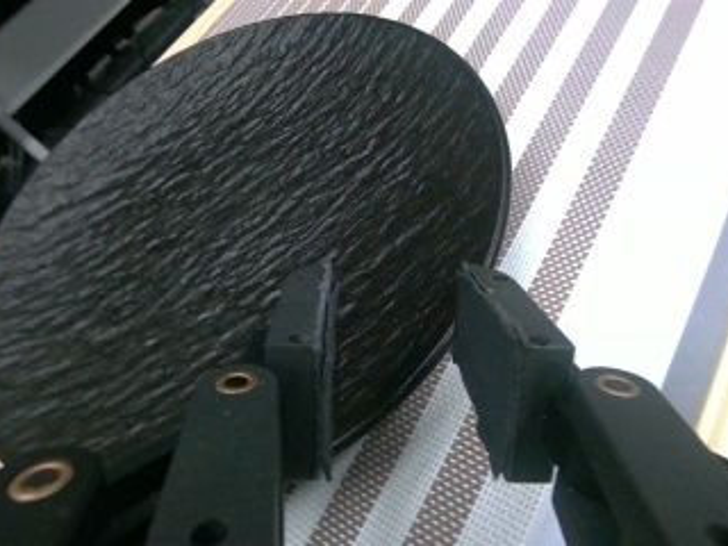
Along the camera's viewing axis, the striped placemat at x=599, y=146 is 170 mm out.
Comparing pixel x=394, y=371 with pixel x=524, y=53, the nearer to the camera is pixel x=394, y=371.
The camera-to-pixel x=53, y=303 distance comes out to 185 mm.
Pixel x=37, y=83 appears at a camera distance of 1247 mm.
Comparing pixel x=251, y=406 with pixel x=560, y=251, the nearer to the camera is pixel x=251, y=406.
